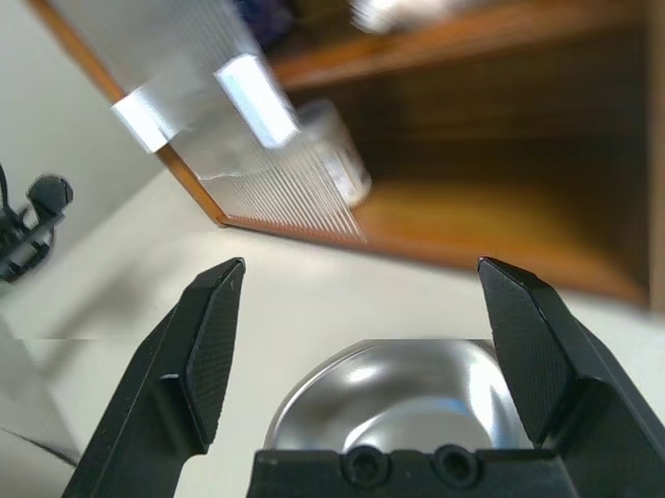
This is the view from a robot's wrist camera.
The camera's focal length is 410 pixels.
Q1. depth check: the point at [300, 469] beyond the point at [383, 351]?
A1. no

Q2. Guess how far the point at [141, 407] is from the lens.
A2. 6.4 centimeters

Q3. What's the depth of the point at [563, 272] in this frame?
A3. 23.7 centimeters

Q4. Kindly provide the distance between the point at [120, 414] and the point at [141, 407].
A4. 0.3 centimeters

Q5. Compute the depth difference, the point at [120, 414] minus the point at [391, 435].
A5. -16.9 centimeters

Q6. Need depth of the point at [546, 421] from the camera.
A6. 7.5 centimeters

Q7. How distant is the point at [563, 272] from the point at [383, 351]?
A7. 11.5 centimeters

